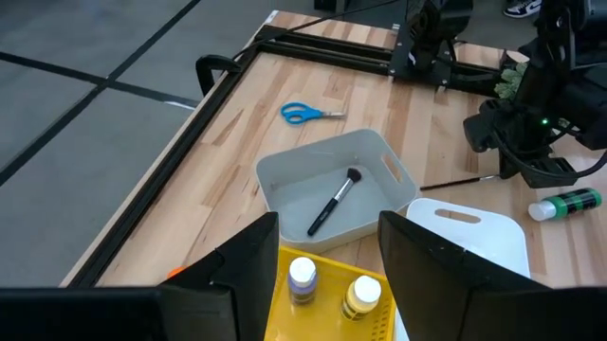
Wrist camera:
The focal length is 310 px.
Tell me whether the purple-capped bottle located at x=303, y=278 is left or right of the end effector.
left
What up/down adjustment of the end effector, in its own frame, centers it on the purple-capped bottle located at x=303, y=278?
0.154 m down
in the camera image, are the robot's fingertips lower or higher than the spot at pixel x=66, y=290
higher
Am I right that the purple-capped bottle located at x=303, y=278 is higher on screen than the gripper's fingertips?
no
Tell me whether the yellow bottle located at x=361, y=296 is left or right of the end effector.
right
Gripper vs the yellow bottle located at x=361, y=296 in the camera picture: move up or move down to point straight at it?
down
